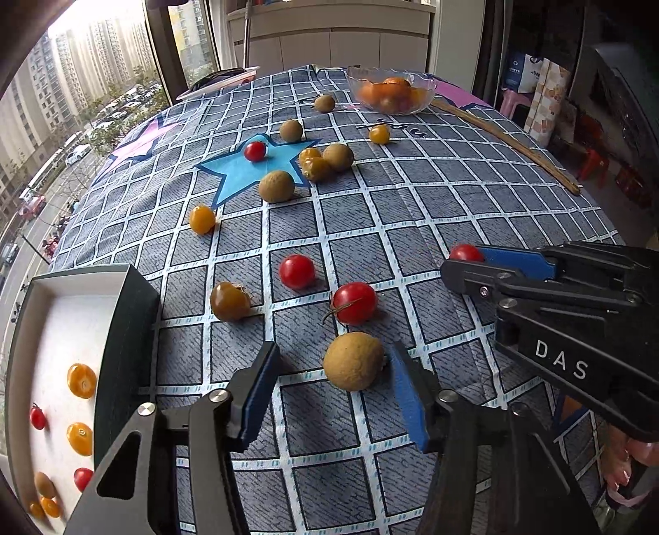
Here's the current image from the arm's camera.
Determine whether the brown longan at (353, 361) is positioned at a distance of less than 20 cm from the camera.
yep
